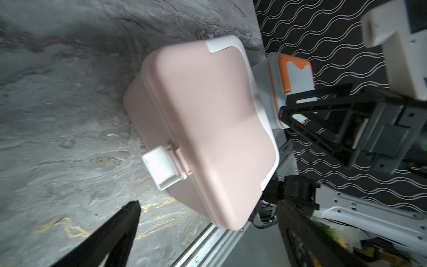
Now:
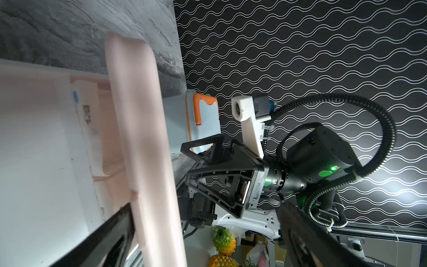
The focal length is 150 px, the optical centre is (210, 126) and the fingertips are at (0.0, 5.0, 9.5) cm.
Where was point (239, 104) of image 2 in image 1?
[370, 17]
